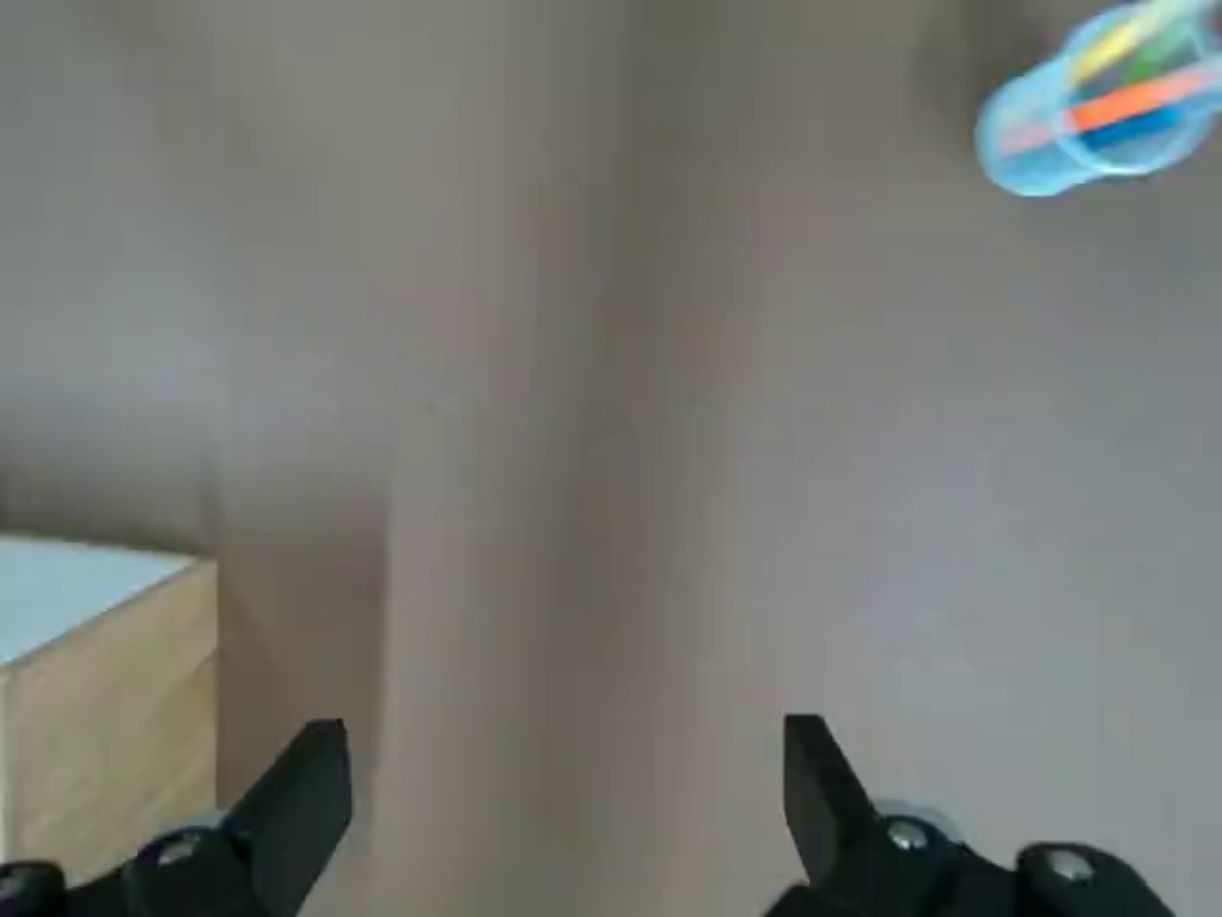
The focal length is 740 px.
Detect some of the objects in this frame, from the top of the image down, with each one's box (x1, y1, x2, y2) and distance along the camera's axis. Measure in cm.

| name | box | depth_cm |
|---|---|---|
| blue pen cup | [976, 4, 1218, 197] | 46.6 |
| green marker | [1121, 21, 1191, 84] | 42.7 |
| orange marker | [999, 63, 1218, 155] | 43.0 |
| wooden box | [0, 537, 218, 881] | 45.5 |

